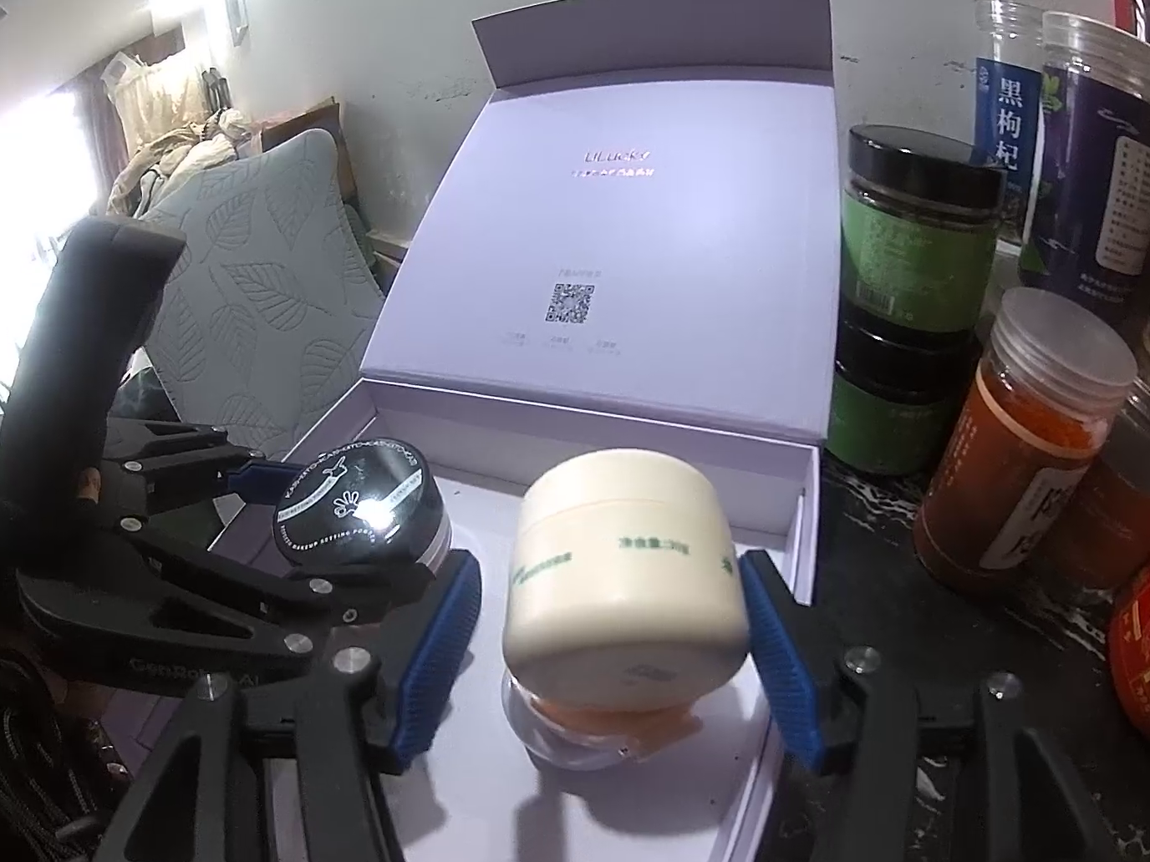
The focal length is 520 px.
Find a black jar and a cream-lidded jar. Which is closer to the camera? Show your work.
Black jar: at (360, 502), depth ~ 17.0 cm
Cream-lidded jar: at (623, 556), depth ~ 8.7 cm
Comparison: 8.7 < 17.0
Answer: cream-lidded jar
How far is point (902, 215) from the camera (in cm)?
16.1
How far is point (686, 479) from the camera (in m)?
0.11
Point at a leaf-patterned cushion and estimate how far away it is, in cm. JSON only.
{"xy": [251, 297], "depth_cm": 63.8}
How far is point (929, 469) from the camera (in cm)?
23.1
